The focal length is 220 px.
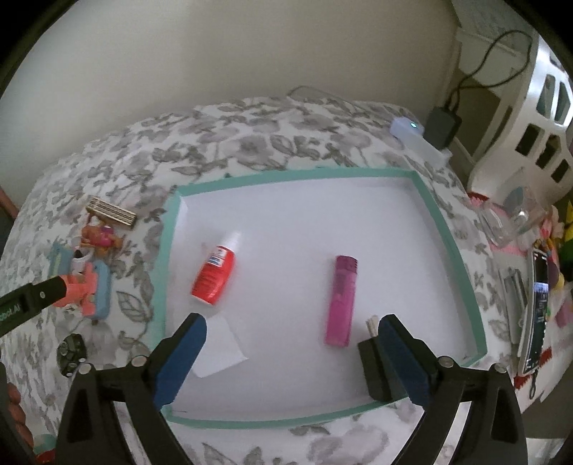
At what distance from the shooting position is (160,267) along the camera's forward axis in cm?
17.6

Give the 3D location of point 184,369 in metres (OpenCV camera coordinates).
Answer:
(-0.046, 0.052, 0.079)

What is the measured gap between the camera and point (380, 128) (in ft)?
1.078

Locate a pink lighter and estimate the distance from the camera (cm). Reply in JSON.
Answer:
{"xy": [342, 300], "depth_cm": 17.9}

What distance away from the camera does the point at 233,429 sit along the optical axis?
136 millimetres

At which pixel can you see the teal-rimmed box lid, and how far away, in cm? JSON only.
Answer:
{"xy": [444, 230], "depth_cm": 19.9}

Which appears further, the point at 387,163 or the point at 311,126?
the point at 311,126

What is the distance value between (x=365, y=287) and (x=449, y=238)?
0.366 feet

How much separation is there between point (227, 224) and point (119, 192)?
0.716 ft

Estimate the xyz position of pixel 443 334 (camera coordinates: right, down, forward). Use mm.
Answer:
(150, 81, 168)

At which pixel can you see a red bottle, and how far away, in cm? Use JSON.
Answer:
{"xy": [214, 275], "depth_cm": 17.9}

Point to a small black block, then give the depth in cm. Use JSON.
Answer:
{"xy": [376, 368], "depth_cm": 13.6}

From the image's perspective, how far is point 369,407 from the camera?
0.127 metres

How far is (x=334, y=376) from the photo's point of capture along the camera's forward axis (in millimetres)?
158

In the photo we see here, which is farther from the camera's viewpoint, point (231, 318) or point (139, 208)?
point (139, 208)

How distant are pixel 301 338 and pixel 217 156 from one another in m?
0.263

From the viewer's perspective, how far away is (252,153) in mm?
285

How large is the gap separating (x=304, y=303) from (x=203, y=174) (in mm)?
213

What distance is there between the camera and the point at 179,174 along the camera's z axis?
271 mm

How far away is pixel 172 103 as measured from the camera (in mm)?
387

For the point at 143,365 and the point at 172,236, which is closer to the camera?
the point at 143,365
